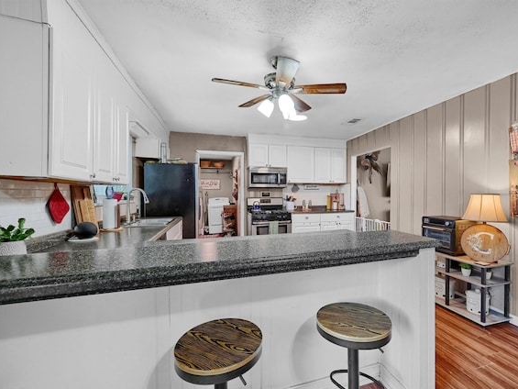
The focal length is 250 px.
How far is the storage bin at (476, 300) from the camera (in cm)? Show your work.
Edges: (477, 289), (477, 314)
Real span ≈ 25.3 cm
Apparent span = 314 - 289 = 25 px
Distance = focal length * real span / apparent span = 250 * 25.3 / 25 = 253.0 cm
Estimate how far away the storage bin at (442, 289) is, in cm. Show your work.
Edges: (443, 277), (443, 298)
Real span ≈ 23.1 cm
Apparent span = 298 - 277 = 21 px
Distance = focal length * real span / apparent span = 250 * 23.1 / 21 = 275.0 cm
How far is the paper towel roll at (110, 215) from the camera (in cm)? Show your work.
Edges: (110, 198), (109, 229)
Real span ≈ 27.2 cm
Apparent span = sqrt((110 - 109)^2 + (229 - 198)^2) = 31 px
Distance = focal length * real span / apparent span = 250 * 27.2 / 31 = 219.4 cm
